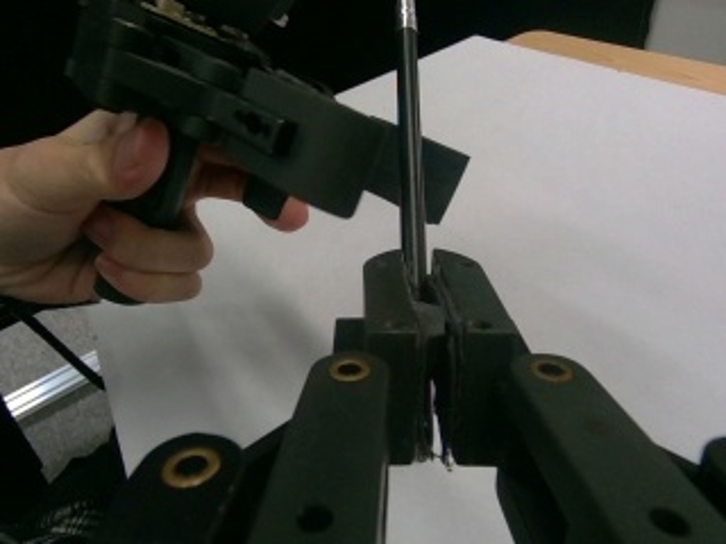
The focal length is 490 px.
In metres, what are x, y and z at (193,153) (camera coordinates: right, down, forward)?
(-0.060, -0.043, 0.176)

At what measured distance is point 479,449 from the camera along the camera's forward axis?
3.16 inches

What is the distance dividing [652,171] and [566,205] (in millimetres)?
70

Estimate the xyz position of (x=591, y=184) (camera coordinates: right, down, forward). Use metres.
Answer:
(0.159, -0.061, 0.340)

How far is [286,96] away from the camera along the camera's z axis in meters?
0.142

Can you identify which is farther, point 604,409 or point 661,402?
point 661,402

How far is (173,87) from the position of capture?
0.478ft

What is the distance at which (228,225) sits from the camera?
0.388 meters

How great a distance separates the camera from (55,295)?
0.195m

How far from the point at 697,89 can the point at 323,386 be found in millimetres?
525

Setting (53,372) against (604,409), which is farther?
(53,372)

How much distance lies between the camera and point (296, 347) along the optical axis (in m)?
0.283

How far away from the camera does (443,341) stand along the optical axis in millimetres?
88

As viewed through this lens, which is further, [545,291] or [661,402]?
[545,291]

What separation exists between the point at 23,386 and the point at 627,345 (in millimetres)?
1362

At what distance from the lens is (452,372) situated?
8.2 centimetres

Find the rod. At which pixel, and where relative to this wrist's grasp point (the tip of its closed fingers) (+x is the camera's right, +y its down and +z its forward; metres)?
(414, 146), offset (0.001, -0.038, 0.004)

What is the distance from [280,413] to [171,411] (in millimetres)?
64
